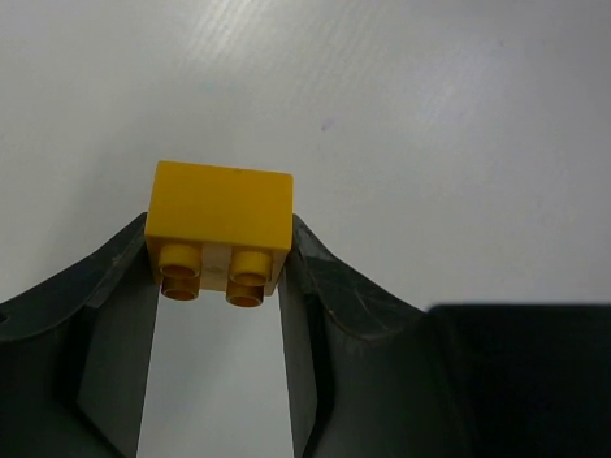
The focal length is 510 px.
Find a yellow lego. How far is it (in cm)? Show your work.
Location: (217, 228)
Edge pixels: (145, 227), (290, 243)
Size in pixels = √((290 − 145)² + (243 − 227)²) = 146 px
True size ≈ 3.2 cm
Depth = focal length × true size / size in pixels = 510 × 3.2 / 146 = 11.2 cm
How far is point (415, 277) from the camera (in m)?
0.298
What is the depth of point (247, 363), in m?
0.300
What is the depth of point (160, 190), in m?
0.113
